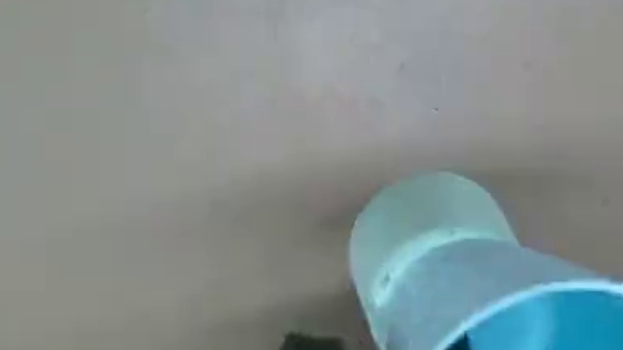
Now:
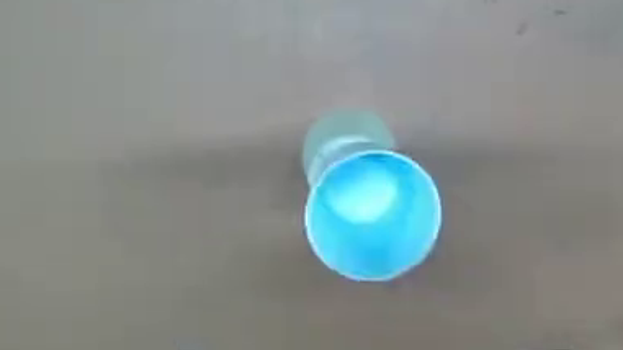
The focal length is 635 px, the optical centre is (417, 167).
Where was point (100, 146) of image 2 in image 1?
[3, 336]
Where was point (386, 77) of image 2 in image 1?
[459, 107]
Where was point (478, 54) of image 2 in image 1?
[608, 30]
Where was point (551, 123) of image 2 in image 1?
out of view
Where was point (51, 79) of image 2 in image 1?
out of view
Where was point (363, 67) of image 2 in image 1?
[416, 99]
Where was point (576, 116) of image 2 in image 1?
out of view
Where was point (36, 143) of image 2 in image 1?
out of view
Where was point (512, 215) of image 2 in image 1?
out of view
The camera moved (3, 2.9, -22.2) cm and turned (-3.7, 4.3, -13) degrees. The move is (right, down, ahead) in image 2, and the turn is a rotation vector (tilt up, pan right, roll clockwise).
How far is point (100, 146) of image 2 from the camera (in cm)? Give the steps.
Match in image 1: (3, 336)
Lens distortion: small
Without the rotation = (3, 336) rotated by (3.7, -4.3, 13) degrees = (-88, 195)
Disparity in x = -88 − 100 = -188 px
Pixels from centre = -88 − 417 = -505 px
Depth = (focal length × move right − pixels from centre × move ahead) / disparity = (635 × 3 − (-505) × (-22.2)) / (-188) = (1905 − 11211) / (-188) = -9306 / (-188) = 49.5 cm
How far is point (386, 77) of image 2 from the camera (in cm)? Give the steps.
Match in image 1: (459, 107)
Lens distortion: small
Without the rotation = (459, 107) rotated by (3.7, -4.3, 13) degrees = (429, 72)
Disparity in x = 429 − 386 = 43 px
Pixels from centre = 429 − 417 = 12 px
Depth = (focal length × move right − pixels from centre × move ahead) / disparity = (635 × 3 − 12 × (-22.2)) / 43 = (1905 − (-266.4)) / 43 = 2171.4 / 43 = 50.5 cm
